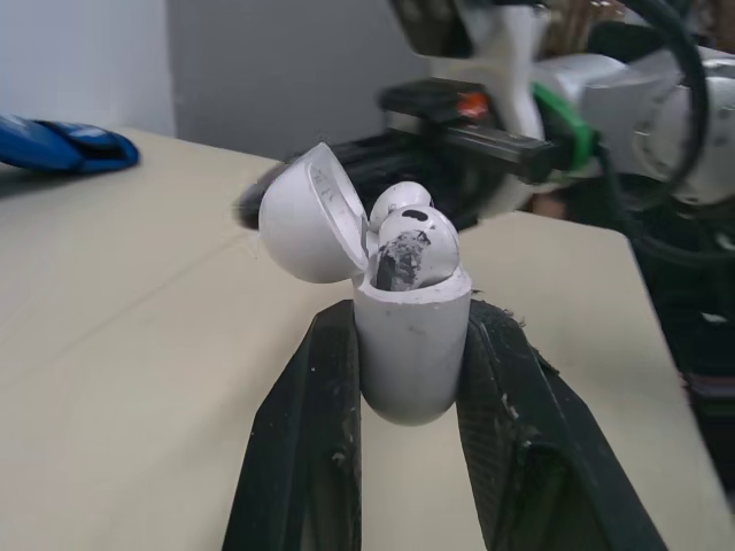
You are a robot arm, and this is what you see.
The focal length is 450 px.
Q: How far does pixel (445, 373) lie from the point of view of this shot, in m?
A: 0.076
Q: Of pixel (179, 71) and pixel (120, 319), is the latter farther from the camera? Return a boolean.
A: False
Q: Give the depth of pixel (62, 169) relative to the camera. Report lengths in m.
A: 0.515
